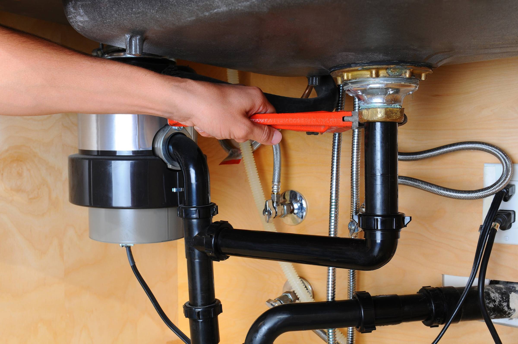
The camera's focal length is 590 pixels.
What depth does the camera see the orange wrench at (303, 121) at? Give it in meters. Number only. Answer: 0.662
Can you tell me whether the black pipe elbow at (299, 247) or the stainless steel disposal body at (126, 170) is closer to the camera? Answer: black pipe elbow
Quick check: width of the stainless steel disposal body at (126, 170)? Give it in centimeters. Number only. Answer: 15.2
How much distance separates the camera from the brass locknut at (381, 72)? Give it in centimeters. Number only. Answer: 63.4
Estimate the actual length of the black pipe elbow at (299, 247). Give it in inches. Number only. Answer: 9.0
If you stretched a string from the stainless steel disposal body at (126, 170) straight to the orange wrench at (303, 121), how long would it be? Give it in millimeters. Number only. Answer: 278
